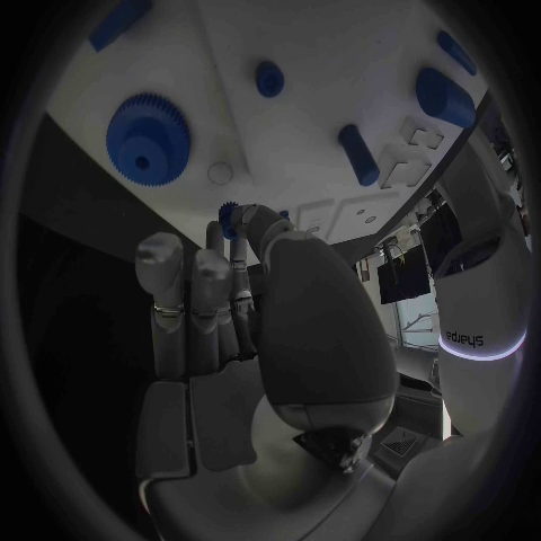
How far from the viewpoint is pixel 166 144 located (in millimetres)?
69

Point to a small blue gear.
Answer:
(228, 212)

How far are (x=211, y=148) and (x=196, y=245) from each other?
0.495ft

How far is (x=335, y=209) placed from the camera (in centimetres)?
20.3

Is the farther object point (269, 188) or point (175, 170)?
point (269, 188)

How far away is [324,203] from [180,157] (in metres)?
0.170

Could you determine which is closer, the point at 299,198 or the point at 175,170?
the point at 175,170

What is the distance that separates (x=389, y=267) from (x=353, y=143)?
62.29 inches

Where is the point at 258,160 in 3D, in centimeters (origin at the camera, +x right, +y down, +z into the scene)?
(-0.6, -6.9, 10.7)

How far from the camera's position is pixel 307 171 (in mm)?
128

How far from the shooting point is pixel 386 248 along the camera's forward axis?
46.02 inches

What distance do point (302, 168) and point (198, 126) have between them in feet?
0.297

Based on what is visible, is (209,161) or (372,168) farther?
(209,161)

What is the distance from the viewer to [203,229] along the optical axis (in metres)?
0.192

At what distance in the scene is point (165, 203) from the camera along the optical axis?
132 mm

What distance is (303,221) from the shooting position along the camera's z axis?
0.212m

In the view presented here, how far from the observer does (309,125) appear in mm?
83

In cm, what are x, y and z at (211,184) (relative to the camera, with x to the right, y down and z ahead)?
(-5.2, -6.5, 13.0)
